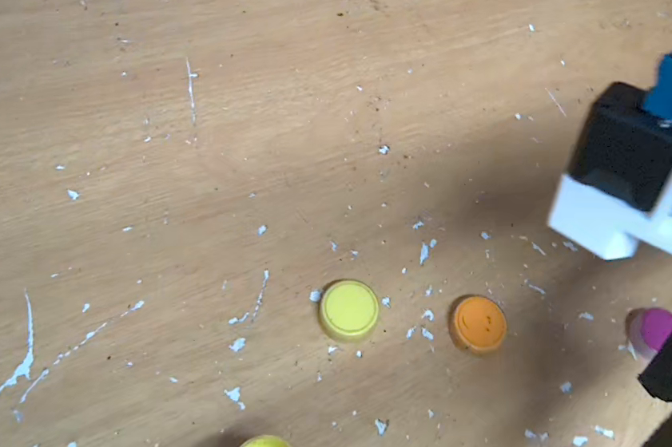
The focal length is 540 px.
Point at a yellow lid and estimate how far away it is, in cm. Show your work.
Position in the image: (350, 304)
Edges: (349, 279), (349, 342)
Span in the image = 342 - 279 = 63 px
Actual span ≈ 3.3 cm
Depth = focal length · actual span / span in the image = 540 · 3.3 / 63 = 28.3 cm
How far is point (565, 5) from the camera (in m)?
0.510
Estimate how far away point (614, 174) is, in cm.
16.3
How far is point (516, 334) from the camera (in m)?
0.325
